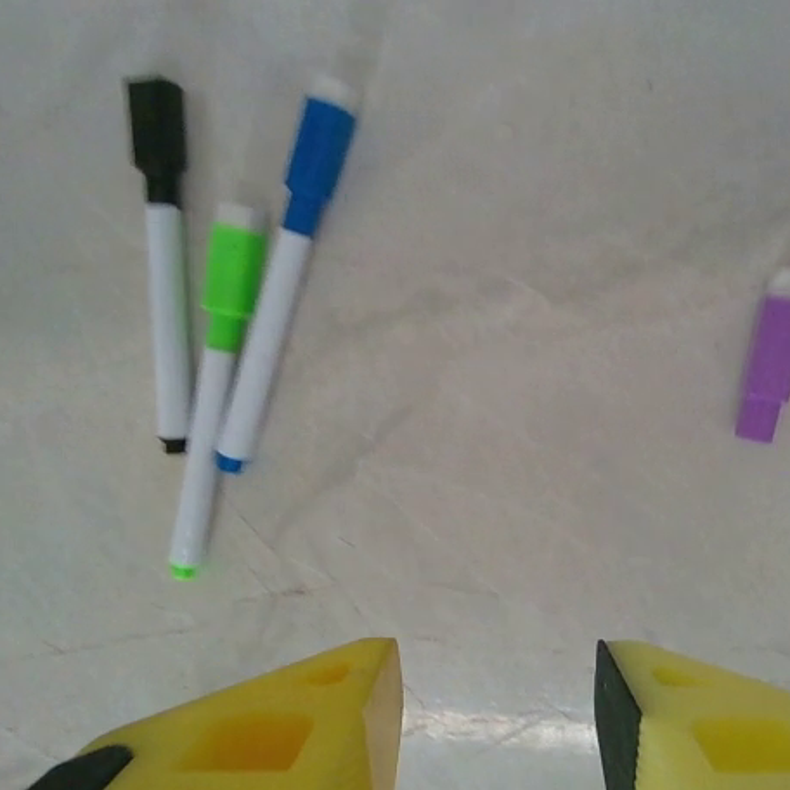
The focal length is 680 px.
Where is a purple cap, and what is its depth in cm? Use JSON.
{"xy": [787, 304], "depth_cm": 15.9}
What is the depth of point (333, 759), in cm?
6.1
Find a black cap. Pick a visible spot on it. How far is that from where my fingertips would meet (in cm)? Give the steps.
Where the fingertips would meet: pixel (500, 674), depth ≈ 9.3 cm
Black cap: pixel (156, 111), depth ≈ 19.1 cm
Ahead = object depth - fingertip depth = 19.1 - 9.3 = 9.8 cm
Right of the fingertips ≈ -9.6 cm
Down from the fingertips ≈ -12.2 cm
Total distance = √(ahead² + right² + down²) = √(9.8² + (-9.6)² + (-12.2)²) = 18.4 cm
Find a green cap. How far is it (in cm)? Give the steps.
Location: (238, 246)
Edge pixels: (220, 351), (244, 207)
Size in the image = √((244 - 220)² + (351 - 207)²) = 146 px
Actual size ≈ 4.1 cm
Depth = focal length × actual size / size in the image = 680 × 4.1 / 146 = 19.1 cm
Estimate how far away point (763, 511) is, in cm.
17.7
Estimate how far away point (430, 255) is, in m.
0.188
